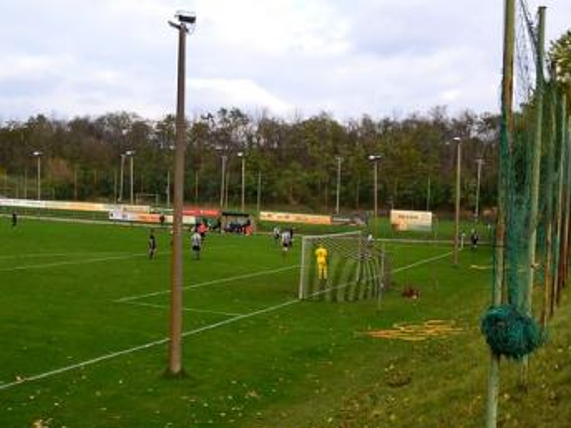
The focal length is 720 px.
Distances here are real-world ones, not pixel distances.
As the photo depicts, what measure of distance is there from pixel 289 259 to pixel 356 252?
505 inches

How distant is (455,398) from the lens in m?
10.3

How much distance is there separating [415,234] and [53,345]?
51.8 meters

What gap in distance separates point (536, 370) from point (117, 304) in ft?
54.6

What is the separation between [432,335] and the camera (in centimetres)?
1906

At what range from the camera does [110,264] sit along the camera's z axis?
3575 centimetres

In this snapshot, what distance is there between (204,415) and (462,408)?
16.4 feet

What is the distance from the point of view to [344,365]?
53.8 ft

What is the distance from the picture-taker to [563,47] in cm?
2966

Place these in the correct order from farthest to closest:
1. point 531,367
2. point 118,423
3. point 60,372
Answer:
1. point 60,372
2. point 118,423
3. point 531,367

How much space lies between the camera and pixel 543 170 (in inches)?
419

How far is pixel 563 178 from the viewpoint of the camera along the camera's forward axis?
1420 cm

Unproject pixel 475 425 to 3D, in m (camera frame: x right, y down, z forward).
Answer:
(2.30, 2.56, 8.67)

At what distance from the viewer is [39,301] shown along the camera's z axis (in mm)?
23925

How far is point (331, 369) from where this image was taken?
1611cm

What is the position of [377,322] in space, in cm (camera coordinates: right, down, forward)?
(283, 333, 2210)

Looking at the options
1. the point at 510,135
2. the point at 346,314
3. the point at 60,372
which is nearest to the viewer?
the point at 510,135

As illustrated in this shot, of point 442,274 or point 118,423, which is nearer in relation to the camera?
point 118,423

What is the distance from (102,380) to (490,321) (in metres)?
10.4

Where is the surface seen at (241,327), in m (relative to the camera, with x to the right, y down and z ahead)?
(-1.24, 3.23, 20.71)

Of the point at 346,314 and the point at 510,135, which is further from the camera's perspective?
the point at 346,314

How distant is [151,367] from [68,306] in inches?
329

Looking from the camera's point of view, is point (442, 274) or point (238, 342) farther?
point (442, 274)
